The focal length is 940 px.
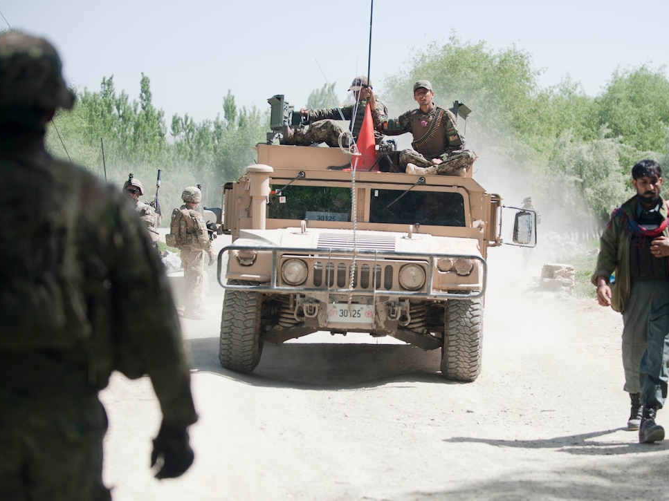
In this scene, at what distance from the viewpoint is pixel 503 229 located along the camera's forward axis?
34.2m

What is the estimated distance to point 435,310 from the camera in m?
7.73

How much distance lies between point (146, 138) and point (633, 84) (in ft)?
108

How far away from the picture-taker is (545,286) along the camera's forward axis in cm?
1616

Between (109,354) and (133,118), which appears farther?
(133,118)

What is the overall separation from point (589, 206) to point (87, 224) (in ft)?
130

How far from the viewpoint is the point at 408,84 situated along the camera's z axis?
46447 millimetres

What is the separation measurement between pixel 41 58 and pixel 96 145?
2885cm

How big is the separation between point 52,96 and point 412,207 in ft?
21.0

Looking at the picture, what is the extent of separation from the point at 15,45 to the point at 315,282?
512 cm

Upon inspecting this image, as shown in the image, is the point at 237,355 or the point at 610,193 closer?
the point at 237,355

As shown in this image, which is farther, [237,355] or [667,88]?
[667,88]

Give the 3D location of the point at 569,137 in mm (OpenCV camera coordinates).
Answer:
(11108, -5359, 44048)

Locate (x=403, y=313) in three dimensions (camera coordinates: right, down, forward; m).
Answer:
(0.55, 0.50, 7.40)

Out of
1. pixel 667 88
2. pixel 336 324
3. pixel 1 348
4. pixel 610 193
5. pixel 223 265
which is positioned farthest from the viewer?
pixel 667 88

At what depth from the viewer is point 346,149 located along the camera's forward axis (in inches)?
337

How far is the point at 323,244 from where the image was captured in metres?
7.32

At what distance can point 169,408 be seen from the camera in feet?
7.24

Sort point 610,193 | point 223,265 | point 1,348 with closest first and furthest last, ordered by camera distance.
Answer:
point 1,348
point 223,265
point 610,193

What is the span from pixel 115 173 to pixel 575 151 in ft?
64.4

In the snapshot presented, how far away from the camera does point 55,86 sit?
217cm

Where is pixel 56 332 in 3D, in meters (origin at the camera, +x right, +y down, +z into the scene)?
(-0.60, 0.18, 2.03)

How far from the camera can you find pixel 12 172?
2.05 m
